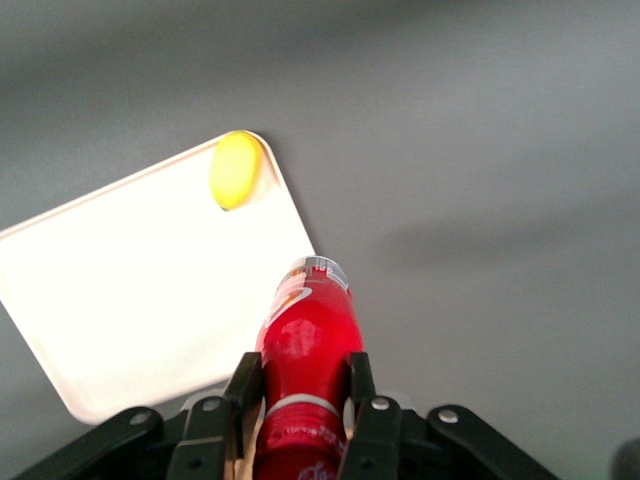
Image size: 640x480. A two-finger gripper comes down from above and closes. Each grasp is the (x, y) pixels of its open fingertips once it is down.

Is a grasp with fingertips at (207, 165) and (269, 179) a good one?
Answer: Yes

